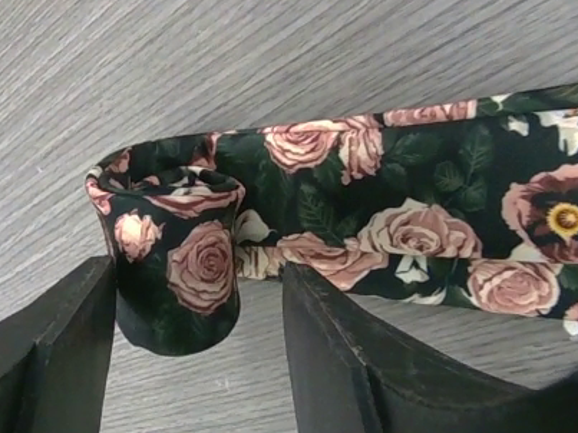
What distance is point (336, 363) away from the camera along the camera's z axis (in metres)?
0.092

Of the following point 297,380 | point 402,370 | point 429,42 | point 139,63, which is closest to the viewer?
point 402,370

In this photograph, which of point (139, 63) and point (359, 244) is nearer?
point (359, 244)

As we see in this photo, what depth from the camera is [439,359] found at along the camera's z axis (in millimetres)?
91

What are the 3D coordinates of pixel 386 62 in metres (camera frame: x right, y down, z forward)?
(0.024, -0.040, 0.162)

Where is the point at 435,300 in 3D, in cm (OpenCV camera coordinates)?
(3.5, 2.0, 15.8)

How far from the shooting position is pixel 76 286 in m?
0.120

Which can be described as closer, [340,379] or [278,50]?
[340,379]

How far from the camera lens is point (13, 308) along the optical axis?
25.8cm

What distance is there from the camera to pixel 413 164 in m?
0.151

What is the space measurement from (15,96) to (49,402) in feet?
0.631

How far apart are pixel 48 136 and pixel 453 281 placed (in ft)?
0.534

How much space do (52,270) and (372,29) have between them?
0.157 metres

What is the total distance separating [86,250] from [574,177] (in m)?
0.166

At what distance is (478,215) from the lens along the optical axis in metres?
0.145

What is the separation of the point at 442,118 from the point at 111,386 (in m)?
0.157

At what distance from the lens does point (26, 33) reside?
0.235 m

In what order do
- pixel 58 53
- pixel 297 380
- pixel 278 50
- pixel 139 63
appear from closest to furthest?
pixel 297 380
pixel 278 50
pixel 139 63
pixel 58 53

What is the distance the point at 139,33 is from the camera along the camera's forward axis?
20.4 centimetres

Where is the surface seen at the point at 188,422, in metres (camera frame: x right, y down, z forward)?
(-0.035, 0.070, 0.211)

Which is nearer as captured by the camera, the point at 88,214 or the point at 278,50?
the point at 278,50

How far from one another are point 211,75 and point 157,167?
0.037 meters

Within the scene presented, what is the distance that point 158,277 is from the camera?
0.141m
